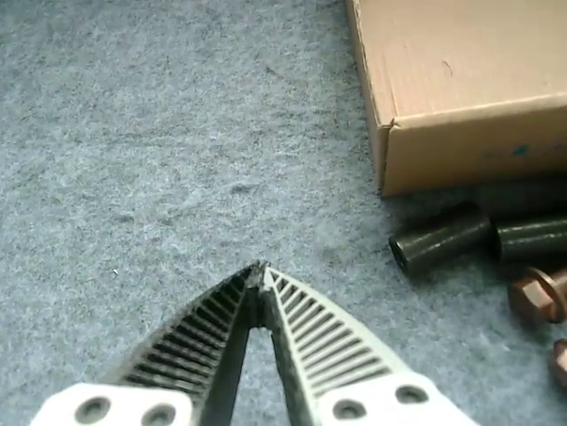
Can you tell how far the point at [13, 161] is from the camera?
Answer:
22.7 cm.
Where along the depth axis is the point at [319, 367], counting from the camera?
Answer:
8.7 cm.
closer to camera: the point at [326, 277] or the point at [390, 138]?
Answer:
The point at [390, 138].
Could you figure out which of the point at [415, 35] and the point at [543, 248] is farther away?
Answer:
The point at [415, 35].
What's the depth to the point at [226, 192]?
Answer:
18.8 cm.
